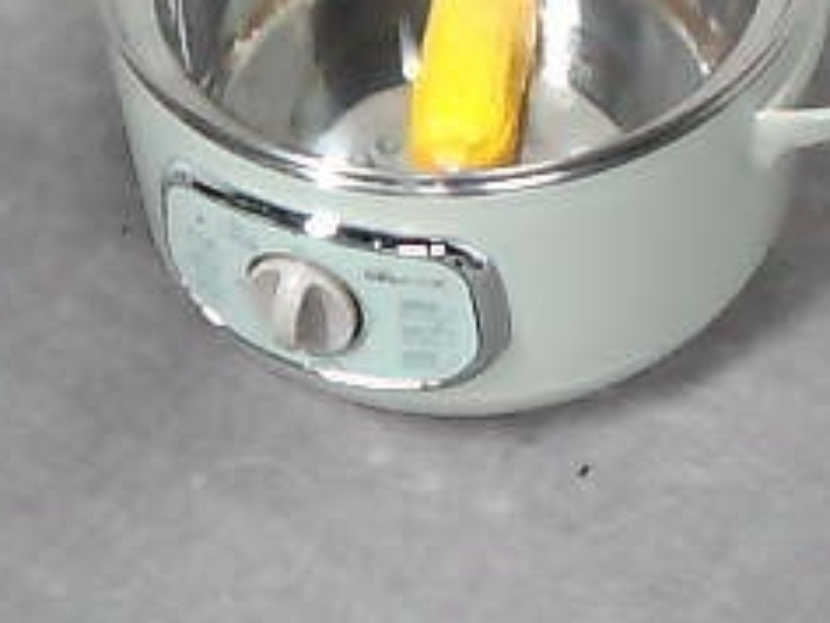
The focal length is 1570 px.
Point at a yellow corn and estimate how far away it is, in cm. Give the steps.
Position in the image: (474, 54)
Opposite edges: (424, 42), (535, 58)
Apparent size = √((535 − 424)² + (58 − 42)²) = 112 px
Real size ≈ 4.1 cm
Depth = focal length × real size / apparent size = 1570 × 4.1 / 112 = 57.5 cm
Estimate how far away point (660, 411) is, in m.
0.578
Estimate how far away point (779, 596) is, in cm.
53.3
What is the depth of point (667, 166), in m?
0.478
